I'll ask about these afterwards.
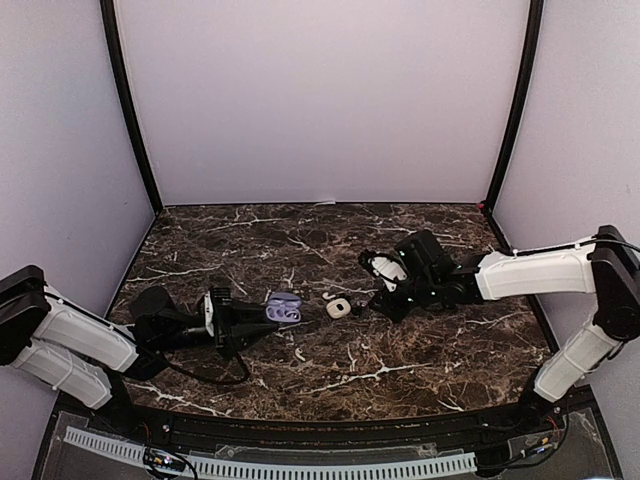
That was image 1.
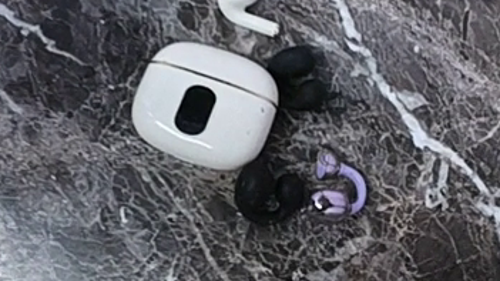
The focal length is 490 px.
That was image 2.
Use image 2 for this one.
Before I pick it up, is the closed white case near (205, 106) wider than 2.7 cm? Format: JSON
{"answer": true}
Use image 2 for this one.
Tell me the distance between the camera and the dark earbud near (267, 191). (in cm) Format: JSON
{"answer_cm": 17.9}
